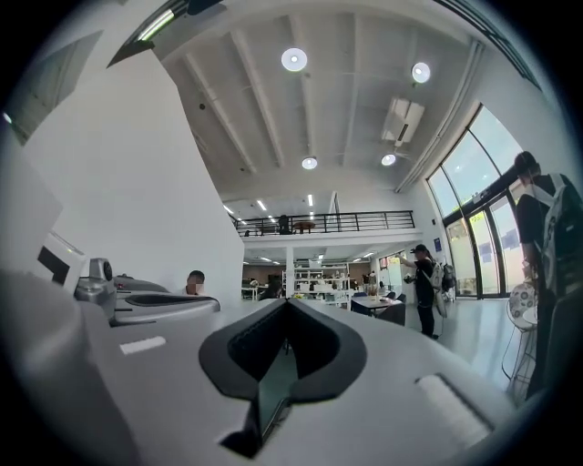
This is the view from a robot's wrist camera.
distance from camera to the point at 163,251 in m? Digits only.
1.2

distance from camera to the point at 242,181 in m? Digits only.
5.6

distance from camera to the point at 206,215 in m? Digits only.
2.0

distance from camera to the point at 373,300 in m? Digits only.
2.0

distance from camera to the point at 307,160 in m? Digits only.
3.8

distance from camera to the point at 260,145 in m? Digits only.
4.4

